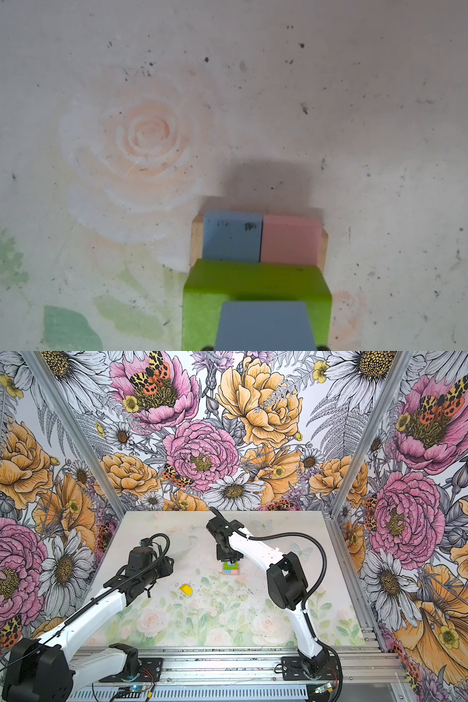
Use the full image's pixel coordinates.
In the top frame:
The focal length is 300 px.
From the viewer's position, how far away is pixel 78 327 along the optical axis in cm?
18.9

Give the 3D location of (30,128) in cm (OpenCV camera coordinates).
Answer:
(-11.0, -2.3, 17.7)

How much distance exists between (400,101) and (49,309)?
23.7cm

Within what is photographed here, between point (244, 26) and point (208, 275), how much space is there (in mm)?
120

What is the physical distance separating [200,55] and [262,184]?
73 millimetres

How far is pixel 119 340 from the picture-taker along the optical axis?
188mm

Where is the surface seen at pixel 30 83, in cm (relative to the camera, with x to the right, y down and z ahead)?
(-10.7, -4.6, 17.4)

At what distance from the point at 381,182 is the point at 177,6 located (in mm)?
143

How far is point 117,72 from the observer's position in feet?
0.555

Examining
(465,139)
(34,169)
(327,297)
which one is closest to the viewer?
(327,297)

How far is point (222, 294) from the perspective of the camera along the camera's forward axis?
0.381ft

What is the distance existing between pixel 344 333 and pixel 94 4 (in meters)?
0.226

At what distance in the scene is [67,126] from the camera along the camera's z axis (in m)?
0.175

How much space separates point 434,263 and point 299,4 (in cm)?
16.0

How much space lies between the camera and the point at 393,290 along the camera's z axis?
0.170 meters

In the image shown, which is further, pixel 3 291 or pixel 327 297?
pixel 3 291

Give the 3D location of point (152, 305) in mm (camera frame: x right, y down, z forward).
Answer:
(-49, 75, 183)

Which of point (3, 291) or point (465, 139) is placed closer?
point (465, 139)

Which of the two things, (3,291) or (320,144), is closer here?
(320,144)

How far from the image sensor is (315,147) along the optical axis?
164 mm

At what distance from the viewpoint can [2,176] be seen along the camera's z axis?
0.181 metres

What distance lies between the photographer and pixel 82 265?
0.604 feet

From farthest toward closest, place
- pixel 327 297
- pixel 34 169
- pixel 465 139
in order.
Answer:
pixel 34 169
pixel 465 139
pixel 327 297
